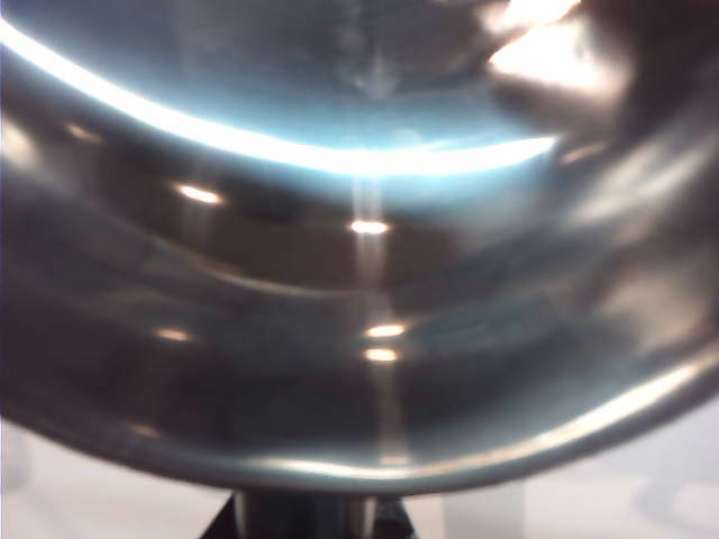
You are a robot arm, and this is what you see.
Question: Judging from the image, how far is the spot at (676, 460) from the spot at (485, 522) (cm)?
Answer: About 5.3 centimeters

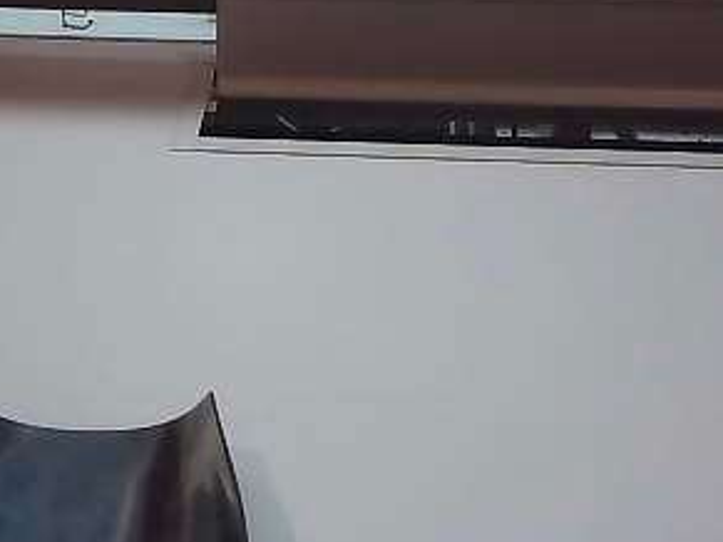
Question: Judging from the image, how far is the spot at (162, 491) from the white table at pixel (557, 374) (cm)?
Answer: About 14.5 centimeters

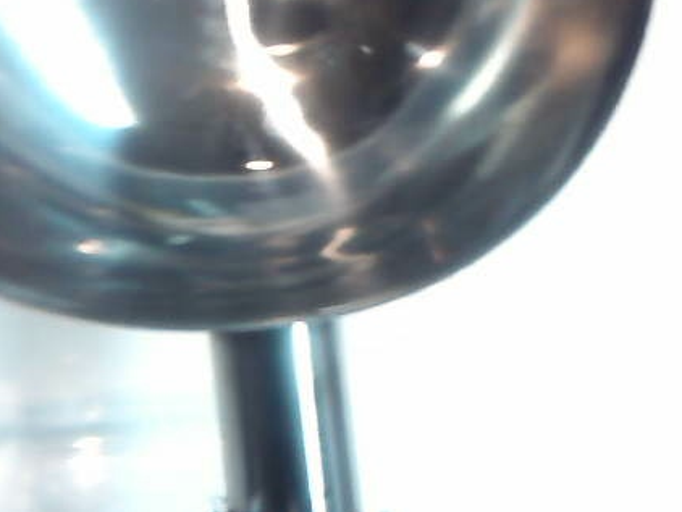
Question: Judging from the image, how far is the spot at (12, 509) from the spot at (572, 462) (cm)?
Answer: About 13.0 centimeters

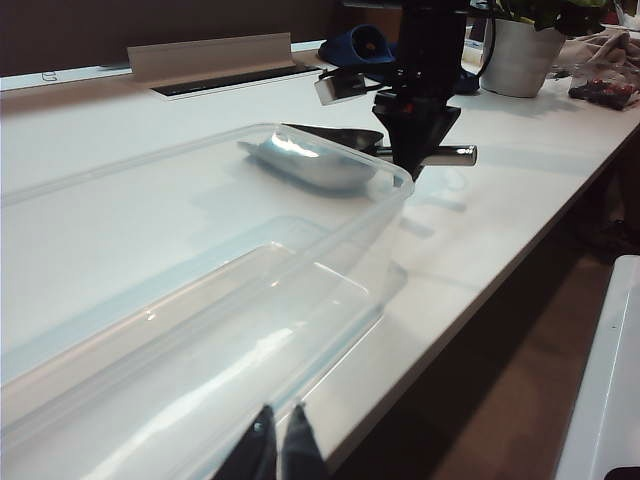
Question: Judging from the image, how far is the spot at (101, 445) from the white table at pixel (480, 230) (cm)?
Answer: About 36.6 centimeters

